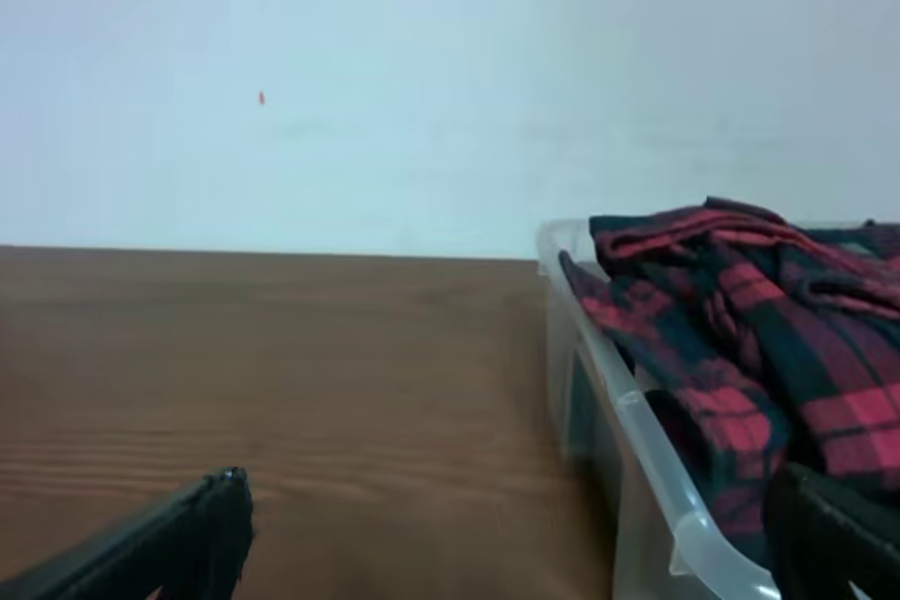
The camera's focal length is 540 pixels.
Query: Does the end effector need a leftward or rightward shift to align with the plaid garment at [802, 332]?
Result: Right.
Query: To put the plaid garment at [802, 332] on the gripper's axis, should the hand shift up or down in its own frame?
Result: Down.
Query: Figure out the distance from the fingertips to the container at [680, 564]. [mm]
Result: Approximately 98 mm.
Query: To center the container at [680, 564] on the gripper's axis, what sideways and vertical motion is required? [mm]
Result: Right by 56 mm, then down by 70 mm.
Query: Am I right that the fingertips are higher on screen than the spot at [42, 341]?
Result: No.
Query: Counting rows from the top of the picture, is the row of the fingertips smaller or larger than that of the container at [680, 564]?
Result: Smaller.
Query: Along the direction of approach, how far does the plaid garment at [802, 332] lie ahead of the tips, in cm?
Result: Approximately 11.8 cm.
